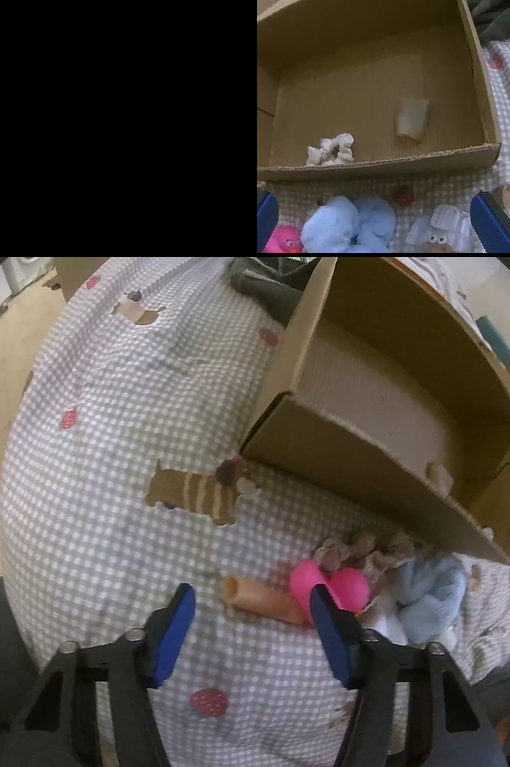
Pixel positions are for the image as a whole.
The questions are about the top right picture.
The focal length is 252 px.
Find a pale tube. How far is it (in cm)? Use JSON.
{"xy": [412, 117], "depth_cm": 24.5}
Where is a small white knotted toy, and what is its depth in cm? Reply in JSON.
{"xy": [332, 150], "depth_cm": 26.7}
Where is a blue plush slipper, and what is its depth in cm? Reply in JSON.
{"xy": [354, 247], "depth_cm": 18.1}
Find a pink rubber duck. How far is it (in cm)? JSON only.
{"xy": [285, 244], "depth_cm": 20.8}
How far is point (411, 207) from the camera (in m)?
0.220
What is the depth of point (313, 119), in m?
0.311
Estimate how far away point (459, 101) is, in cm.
24.2
